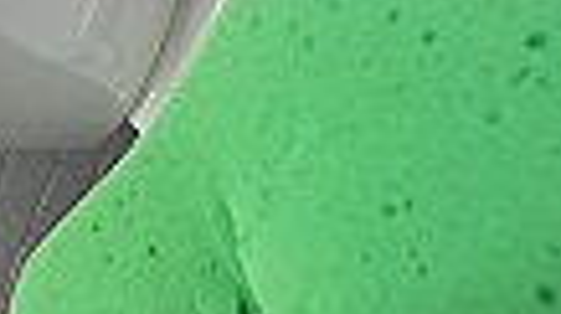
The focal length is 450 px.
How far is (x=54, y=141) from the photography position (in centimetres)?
50.6

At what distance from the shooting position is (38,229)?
773 mm

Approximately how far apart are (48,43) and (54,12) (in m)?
0.03

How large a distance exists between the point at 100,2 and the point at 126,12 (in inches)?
1.15

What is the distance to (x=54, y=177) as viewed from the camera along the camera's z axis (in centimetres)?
73.9

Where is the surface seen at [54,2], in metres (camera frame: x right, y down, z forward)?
(-0.211, -0.144, 0.402)

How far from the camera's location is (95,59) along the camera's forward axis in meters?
0.46

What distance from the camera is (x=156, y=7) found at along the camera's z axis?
1.547 feet

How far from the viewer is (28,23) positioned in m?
0.40

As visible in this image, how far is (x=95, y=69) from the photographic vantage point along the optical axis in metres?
0.47

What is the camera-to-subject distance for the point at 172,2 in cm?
47.9

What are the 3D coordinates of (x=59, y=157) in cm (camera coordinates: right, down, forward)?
(-37.0, 0.0, 72.1)

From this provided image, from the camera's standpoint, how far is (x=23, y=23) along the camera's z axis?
0.39 meters

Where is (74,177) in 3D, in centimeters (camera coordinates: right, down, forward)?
(-36.5, 3.7, 76.7)

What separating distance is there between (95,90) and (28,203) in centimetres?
37.4
